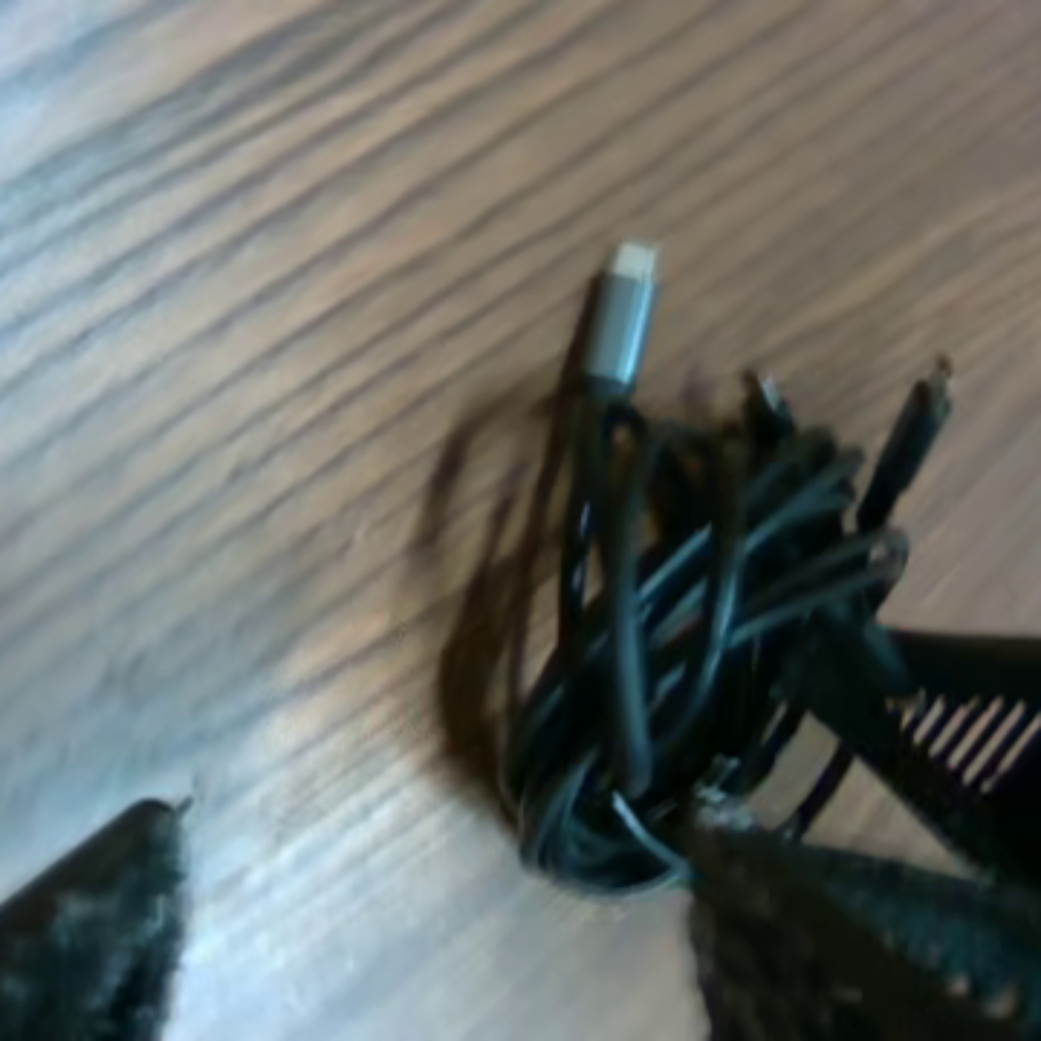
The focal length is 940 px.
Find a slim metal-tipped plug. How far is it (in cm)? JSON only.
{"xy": [628, 284], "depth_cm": 18.6}
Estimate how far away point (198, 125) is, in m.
0.135
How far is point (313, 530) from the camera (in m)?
0.161
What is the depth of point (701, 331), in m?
0.205
